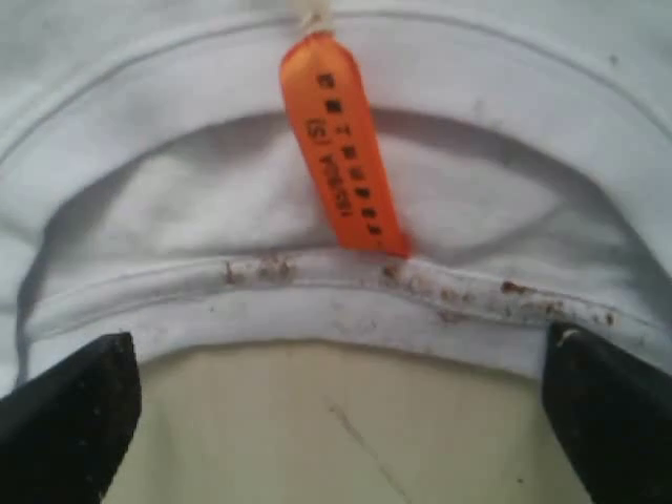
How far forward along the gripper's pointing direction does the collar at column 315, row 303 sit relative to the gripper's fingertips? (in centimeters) 1.4
